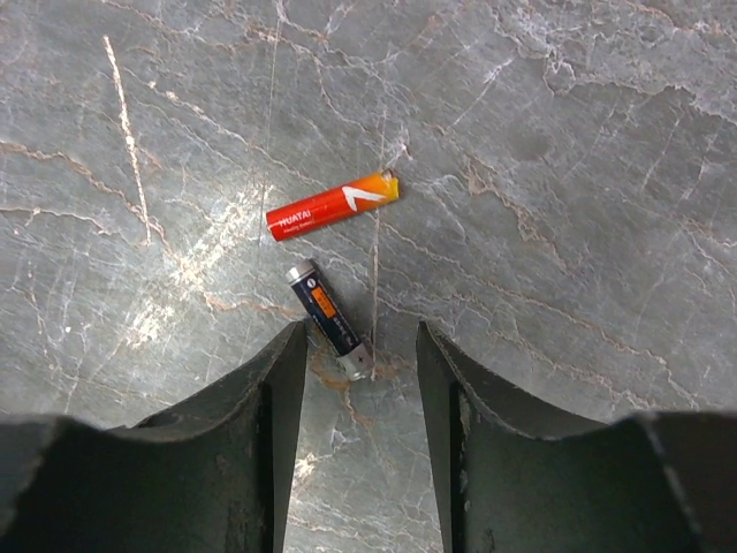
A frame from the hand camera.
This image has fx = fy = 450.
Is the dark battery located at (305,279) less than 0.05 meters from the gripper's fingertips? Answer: Yes.
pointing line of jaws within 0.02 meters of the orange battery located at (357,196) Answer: No.
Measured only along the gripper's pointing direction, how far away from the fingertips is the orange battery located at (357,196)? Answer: ~0.028 meters.
